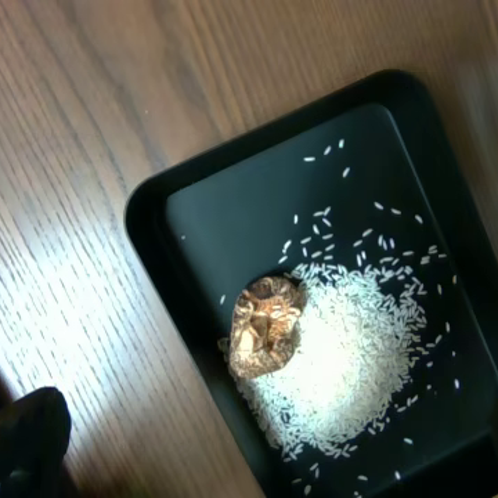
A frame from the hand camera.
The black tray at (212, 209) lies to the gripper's left.
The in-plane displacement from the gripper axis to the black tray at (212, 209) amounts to 43 millimeters to the left and 30 millimeters down.
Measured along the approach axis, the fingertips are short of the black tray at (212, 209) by 196 millimeters.
